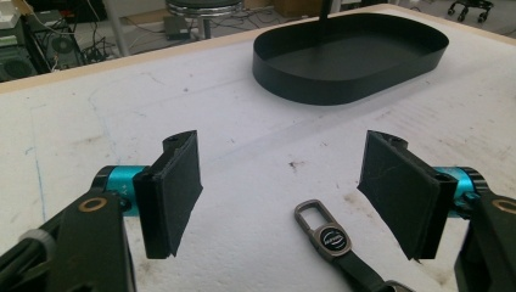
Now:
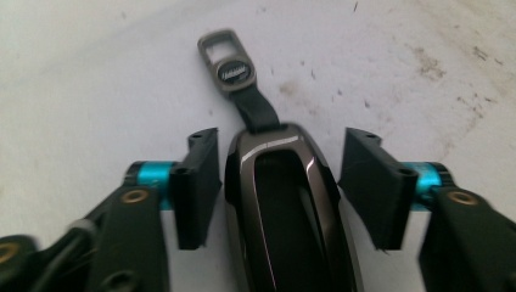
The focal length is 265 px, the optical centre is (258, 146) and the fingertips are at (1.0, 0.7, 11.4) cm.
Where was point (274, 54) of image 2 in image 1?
[336, 174]
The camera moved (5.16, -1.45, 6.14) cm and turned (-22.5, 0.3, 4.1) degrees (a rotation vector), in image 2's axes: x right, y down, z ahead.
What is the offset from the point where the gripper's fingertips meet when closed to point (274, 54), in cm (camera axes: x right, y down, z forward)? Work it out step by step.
Match in image 1: (336, 174)
Lens distortion: small
Corrected for the turn = (336, 174) rotated by (22.5, -0.3, -4.1) degrees = (336, 62)
Shift in x = 336 - 274 = 62 px
Pixels from centre = 336 - 258 = 78 px
Depth = (focal length * move right - pixels from centre * move ahead) / shift = (265 * 5.16 - 78 * 6.14) / 62 = (1367.4 - 478.92) / 62 = 888.48 / 62 = 14.3 cm
Right of the camera = (x - centre x) * depth / focal length = (274 - 258) * 14.3 / 265 = 0.9 cm
Down from the camera = (y - centre y) * depth / focal length = (54 - 146) * 14.3 / 265 = -5.0 cm
From the fingertips = (right, down, depth) - fingertips = (0.9, -5.0, 14.3) - (1.0, 0.7, 11.4) = (-0.1, -5.7, 2.9) cm
Would the fingertips close on that exact spot? no
